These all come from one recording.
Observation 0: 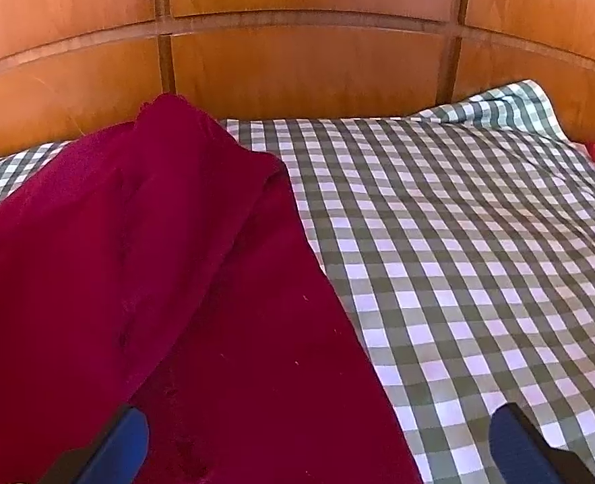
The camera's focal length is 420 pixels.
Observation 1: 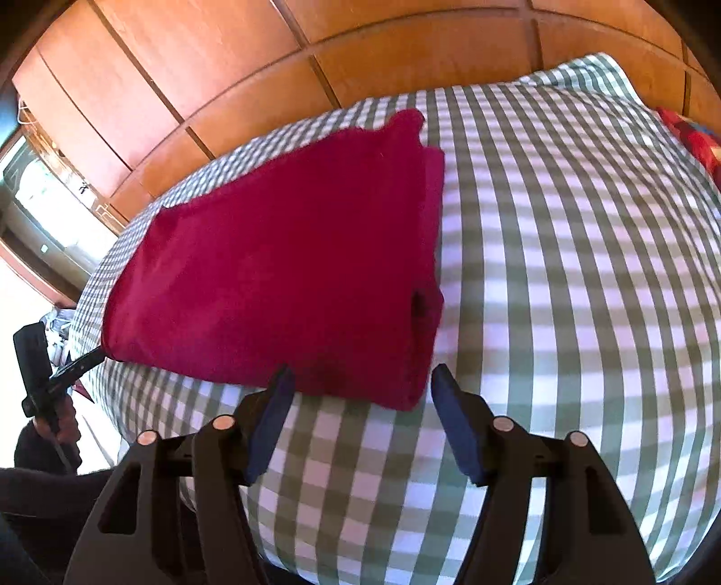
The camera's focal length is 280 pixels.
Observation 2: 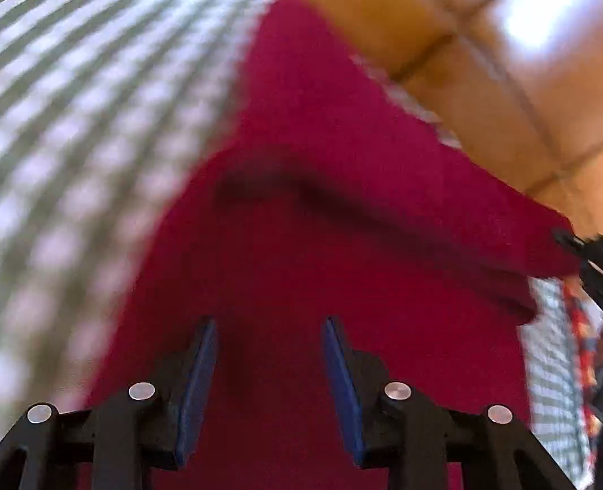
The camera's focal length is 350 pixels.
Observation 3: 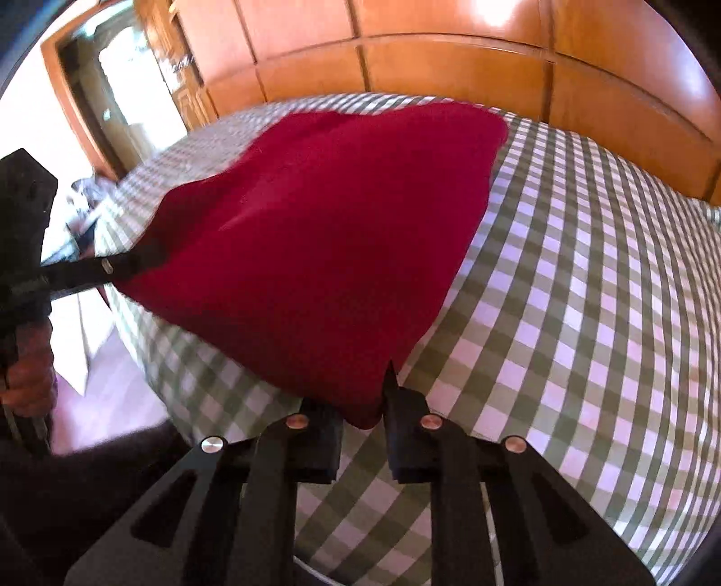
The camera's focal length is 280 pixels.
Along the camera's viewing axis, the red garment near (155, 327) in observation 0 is 227 mm out.
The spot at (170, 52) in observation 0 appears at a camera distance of 514 mm.
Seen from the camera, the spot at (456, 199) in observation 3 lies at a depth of 153 mm.
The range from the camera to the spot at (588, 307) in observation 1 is 136 mm.
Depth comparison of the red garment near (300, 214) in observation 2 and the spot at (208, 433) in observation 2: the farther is the red garment near (300, 214) in observation 2.
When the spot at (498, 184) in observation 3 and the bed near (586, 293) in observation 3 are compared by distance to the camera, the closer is the bed near (586, 293) in observation 3.
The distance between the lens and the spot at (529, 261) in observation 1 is 168 mm.
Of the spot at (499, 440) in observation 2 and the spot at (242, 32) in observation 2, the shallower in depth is the spot at (499, 440) in observation 2.
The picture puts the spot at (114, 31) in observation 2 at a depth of 188 mm.
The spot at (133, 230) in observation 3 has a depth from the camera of 322 mm.
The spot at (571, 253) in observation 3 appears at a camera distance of 163 mm.
